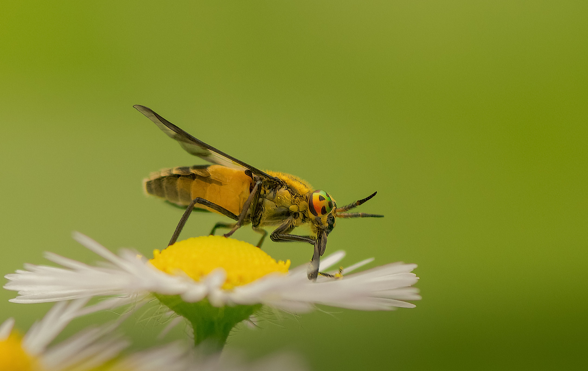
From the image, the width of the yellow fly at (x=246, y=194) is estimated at 0.4 cm.
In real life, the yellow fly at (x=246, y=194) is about 1.5 cm long.
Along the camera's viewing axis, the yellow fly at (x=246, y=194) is 4.3 cm out.
